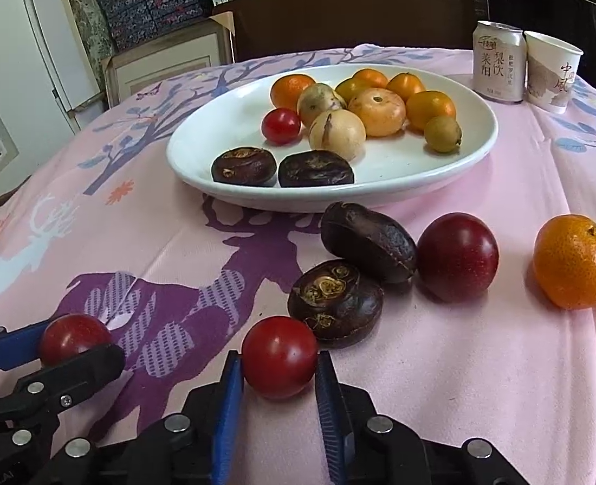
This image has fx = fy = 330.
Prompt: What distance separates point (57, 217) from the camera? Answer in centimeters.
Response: 27.8 centimeters

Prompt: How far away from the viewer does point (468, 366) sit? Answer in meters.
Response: 0.118 meters

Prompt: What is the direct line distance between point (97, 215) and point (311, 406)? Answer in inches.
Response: 9.7 inches

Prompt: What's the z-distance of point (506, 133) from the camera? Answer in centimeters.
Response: 24.9 centimeters

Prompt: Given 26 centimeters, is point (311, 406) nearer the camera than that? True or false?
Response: True

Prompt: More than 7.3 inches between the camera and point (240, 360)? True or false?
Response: False

